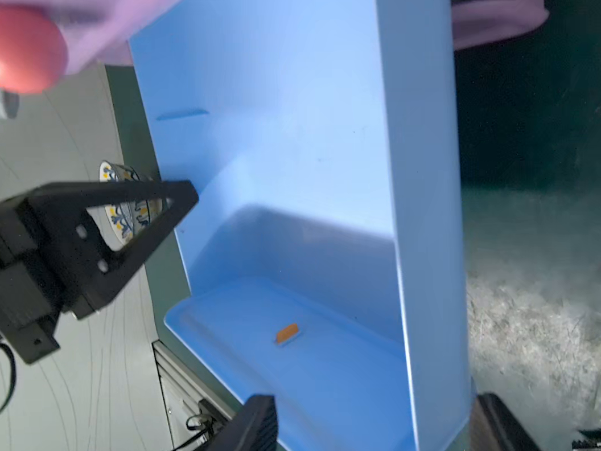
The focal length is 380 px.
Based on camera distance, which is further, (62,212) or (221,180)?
(221,180)

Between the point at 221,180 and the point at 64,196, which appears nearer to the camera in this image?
the point at 64,196

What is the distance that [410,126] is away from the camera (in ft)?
0.34

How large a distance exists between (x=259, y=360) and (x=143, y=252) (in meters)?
0.10

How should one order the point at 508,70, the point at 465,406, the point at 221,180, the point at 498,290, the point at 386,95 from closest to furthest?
1. the point at 386,95
2. the point at 465,406
3. the point at 508,70
4. the point at 498,290
5. the point at 221,180

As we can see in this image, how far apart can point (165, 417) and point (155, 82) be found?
809 mm

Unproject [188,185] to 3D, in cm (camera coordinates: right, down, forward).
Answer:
(-7.0, -2.5, 26.0)

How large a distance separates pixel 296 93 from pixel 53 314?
16.2cm

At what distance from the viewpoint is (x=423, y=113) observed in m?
0.11

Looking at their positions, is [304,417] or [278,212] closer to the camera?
[304,417]

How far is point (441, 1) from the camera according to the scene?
0.11m

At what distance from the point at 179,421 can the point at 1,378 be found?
0.29m

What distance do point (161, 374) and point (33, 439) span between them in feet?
0.69

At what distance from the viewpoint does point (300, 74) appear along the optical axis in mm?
187

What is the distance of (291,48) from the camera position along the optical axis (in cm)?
18.5

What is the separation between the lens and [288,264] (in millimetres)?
248

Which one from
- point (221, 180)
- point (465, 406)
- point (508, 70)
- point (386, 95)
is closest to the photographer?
point (386, 95)

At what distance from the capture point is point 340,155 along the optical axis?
18.6 cm

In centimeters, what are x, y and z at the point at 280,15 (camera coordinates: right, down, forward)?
(-0.9, -9.4, 18.2)

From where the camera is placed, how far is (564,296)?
0.625 feet

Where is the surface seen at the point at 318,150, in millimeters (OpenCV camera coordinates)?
(11, -36, 196)

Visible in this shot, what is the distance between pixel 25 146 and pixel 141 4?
667mm

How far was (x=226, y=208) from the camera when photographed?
0.887 feet
